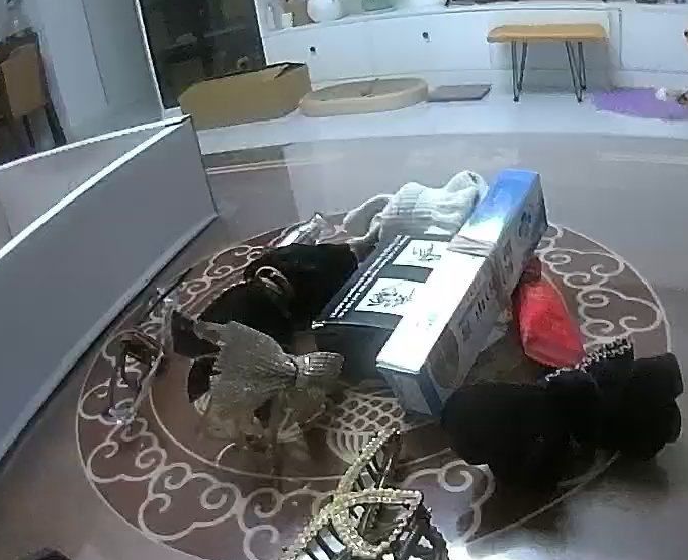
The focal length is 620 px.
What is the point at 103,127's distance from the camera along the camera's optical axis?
4216 millimetres

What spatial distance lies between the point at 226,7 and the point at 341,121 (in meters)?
1.200

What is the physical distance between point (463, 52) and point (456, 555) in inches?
113.42

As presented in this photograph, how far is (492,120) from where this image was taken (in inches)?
92.34

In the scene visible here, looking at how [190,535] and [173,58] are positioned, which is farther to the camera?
[173,58]

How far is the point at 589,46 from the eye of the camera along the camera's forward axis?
2518 mm

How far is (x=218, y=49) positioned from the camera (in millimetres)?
3402

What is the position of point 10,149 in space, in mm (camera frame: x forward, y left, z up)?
(4022, 2469, 1032)

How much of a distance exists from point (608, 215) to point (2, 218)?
2.069 feet

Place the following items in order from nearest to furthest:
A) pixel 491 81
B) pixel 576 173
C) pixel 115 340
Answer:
pixel 115 340, pixel 576 173, pixel 491 81

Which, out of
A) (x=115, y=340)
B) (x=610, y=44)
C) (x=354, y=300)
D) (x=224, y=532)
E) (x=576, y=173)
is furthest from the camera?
(x=610, y=44)

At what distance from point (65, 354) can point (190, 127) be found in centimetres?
22.6

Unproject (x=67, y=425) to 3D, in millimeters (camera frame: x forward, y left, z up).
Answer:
(350, 175, -79)

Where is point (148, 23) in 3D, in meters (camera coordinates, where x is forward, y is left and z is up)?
(3.489, 1.266, 1.587)

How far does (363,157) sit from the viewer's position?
2.082ft

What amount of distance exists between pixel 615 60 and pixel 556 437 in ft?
9.004

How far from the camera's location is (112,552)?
257 millimetres

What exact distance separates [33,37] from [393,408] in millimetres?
4680

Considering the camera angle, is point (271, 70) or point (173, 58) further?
point (173, 58)

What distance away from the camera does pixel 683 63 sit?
7.744 ft

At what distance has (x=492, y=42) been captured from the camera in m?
2.515

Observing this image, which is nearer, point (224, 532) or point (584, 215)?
point (224, 532)

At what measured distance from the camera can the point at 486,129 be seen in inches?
89.22
